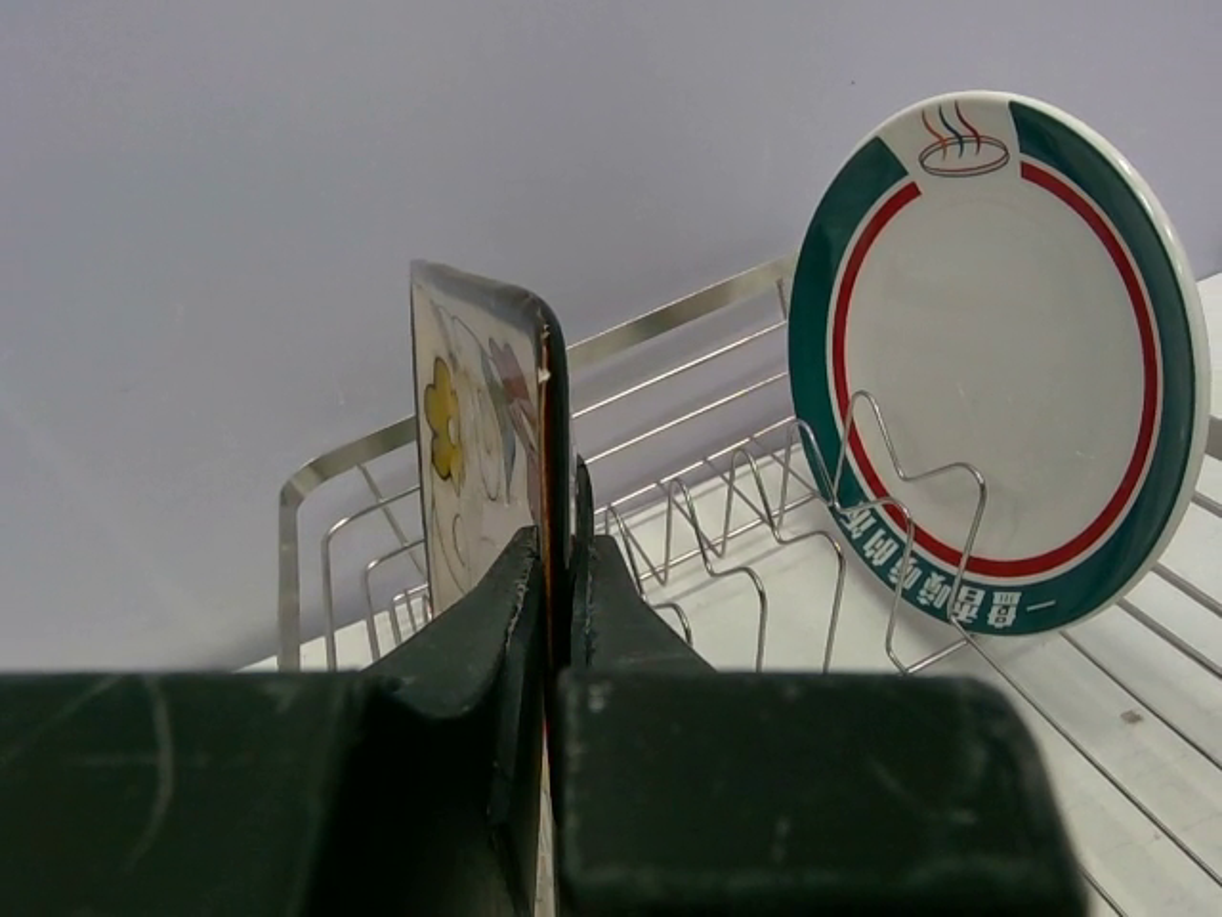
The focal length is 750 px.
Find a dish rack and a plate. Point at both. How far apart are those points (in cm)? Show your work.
Dish rack: pixel (732, 543), depth ≈ 39.9 cm
Plate: pixel (995, 285), depth ≈ 27.1 cm
Gap in the image plane ≈ 12.9 cm
Depth gap = 39.9 − 27.1 = 12.8 cm
Total distance = √(gap in the image plane² + depth gap²) = √(12.9² + 12.8²) = 18.2 cm
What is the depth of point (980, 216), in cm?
27.1
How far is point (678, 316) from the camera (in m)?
0.396
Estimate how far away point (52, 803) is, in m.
0.031
